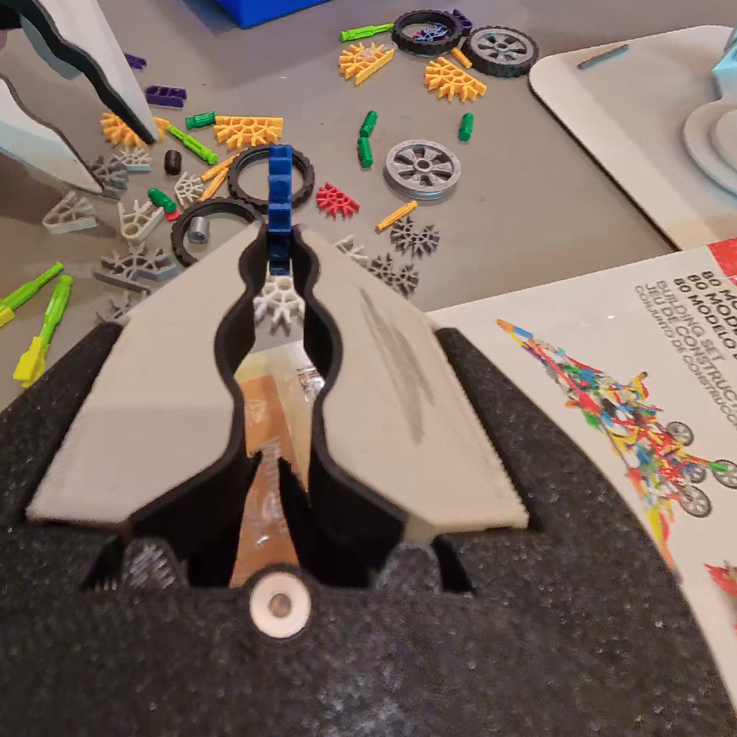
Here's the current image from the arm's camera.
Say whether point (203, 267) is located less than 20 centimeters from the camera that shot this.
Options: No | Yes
Yes
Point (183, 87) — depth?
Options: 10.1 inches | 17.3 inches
10.1 inches
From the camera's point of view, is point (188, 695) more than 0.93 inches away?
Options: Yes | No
Yes
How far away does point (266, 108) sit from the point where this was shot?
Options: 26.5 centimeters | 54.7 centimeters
26.5 centimeters
